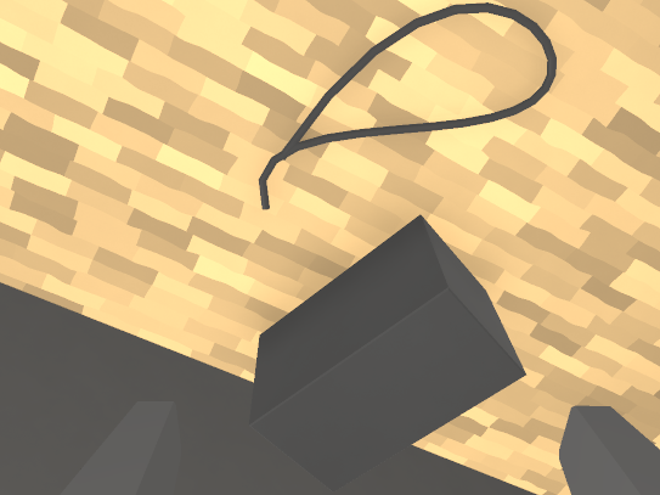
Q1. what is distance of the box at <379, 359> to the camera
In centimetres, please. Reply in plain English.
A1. It's 29.5 cm away.

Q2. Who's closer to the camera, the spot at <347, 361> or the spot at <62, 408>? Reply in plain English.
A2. The spot at <347, 361> is the nearer one.

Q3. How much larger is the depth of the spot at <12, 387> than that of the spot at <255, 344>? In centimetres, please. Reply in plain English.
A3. Approximately 25.3 cm.

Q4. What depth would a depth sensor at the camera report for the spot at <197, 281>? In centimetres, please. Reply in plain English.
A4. Somewhere near 36.6 cm.

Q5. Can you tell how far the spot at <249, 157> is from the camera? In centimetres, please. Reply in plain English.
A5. It's roughly 33.2 cm from the lens.

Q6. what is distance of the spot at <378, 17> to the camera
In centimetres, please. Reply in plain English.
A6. 30.2 cm or so.

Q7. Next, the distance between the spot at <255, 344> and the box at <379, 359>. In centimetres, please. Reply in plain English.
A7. Approximately 11.7 cm.

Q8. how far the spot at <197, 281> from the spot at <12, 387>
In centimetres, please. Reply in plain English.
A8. roughly 39.7 cm

